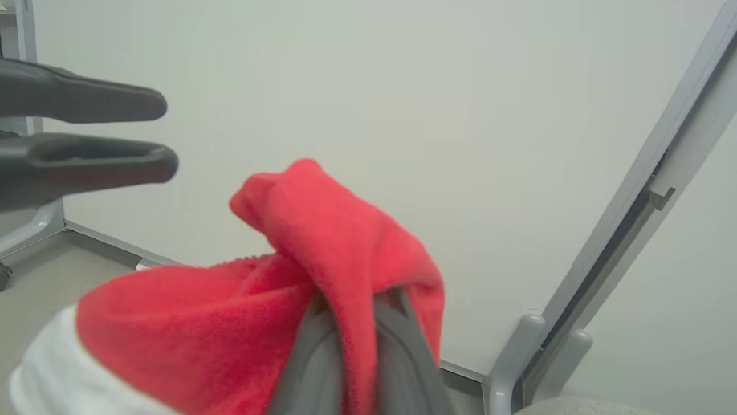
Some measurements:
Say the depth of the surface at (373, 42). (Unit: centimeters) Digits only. 55.0
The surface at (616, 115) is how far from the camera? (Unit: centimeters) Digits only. 51.5
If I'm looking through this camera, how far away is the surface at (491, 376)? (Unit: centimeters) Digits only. 70.5
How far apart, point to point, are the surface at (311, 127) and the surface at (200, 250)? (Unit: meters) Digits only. 0.346
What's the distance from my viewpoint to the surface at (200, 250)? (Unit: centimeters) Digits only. 75.6
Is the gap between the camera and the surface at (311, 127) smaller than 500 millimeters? No
